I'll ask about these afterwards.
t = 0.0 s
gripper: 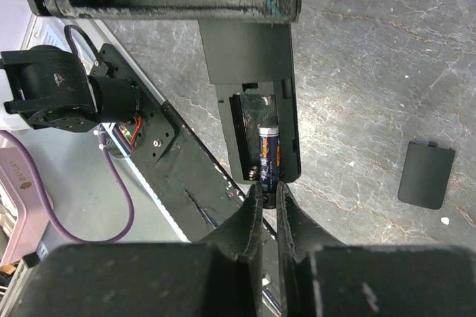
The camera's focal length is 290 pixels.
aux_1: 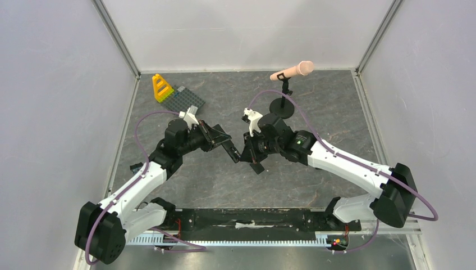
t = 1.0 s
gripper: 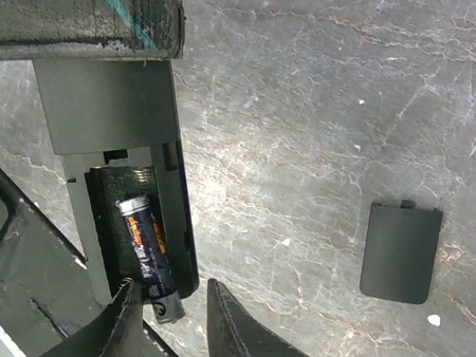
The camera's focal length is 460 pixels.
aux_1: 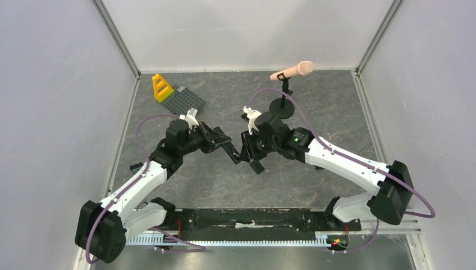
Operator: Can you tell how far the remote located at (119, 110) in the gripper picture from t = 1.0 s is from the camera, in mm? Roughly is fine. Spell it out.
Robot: One hundred twenty-seven millimetres
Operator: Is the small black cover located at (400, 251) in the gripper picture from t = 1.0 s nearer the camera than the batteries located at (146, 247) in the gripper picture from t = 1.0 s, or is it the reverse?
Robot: The batteries
